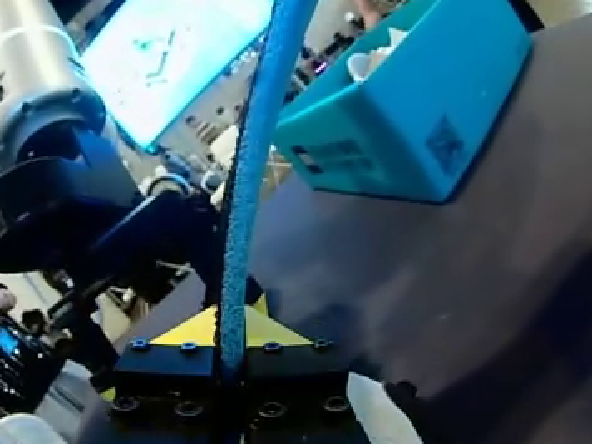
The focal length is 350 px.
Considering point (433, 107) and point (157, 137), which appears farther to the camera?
point (157, 137)

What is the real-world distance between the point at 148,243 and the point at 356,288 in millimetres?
213

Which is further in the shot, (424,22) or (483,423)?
(424,22)

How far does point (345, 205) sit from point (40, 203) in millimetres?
422

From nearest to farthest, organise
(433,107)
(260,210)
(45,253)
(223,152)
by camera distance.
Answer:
1. (45,253)
2. (433,107)
3. (260,210)
4. (223,152)

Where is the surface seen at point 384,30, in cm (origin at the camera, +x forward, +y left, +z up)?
(55.5, -17.5, 33.6)

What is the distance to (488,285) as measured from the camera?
21.8 centimetres

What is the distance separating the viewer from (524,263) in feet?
0.663

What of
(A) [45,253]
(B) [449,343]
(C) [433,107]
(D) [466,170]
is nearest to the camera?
(A) [45,253]

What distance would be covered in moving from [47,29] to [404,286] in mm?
351

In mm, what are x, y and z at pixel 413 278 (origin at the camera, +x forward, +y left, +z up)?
(285, -100, -49)

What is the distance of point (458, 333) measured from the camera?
0.209 metres

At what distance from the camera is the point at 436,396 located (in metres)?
0.184

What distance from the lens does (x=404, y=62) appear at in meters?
0.286

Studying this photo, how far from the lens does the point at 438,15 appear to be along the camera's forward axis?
0.971ft

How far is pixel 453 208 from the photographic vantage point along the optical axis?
30.8 centimetres

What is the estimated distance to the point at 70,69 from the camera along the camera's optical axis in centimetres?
18.5

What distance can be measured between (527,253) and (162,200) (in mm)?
238

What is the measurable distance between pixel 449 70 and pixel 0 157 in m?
0.395

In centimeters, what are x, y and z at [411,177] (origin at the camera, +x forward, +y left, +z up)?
(33.6, -11.7, 4.2)

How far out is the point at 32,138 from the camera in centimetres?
16.8

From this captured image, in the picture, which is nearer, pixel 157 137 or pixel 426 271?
pixel 426 271

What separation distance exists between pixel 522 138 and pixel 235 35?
1.485 meters
